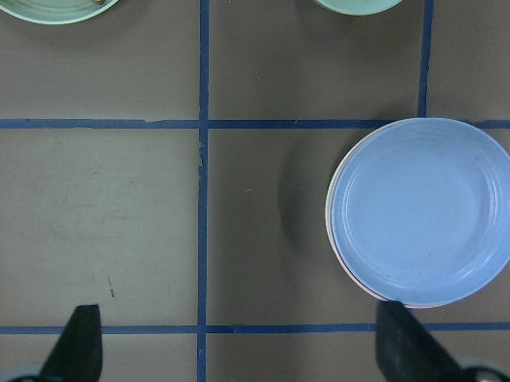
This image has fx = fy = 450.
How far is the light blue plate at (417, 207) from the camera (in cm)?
48.4
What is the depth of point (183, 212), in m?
0.51
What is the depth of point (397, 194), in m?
0.50
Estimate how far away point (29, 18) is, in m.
0.46
